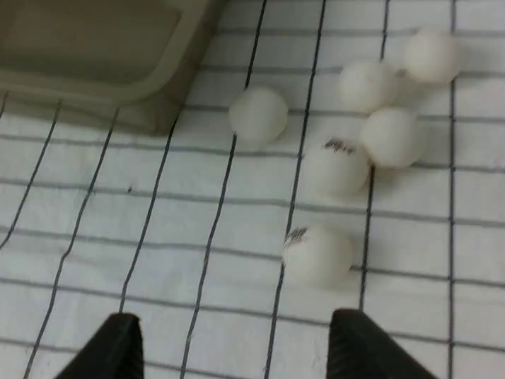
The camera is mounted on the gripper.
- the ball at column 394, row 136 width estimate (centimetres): 4
